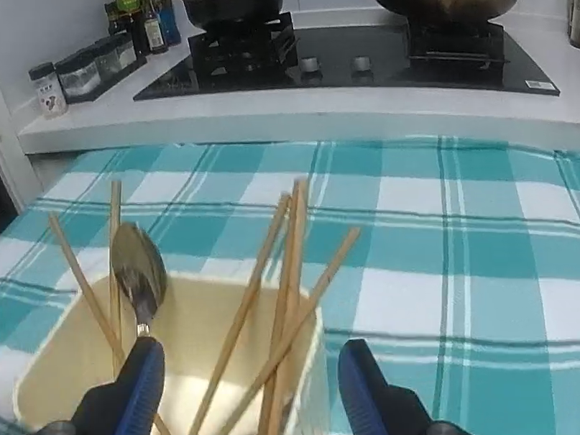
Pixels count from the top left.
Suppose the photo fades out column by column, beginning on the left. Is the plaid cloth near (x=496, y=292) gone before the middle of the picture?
No.
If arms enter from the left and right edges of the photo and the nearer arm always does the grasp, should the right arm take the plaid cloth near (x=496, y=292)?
Yes.
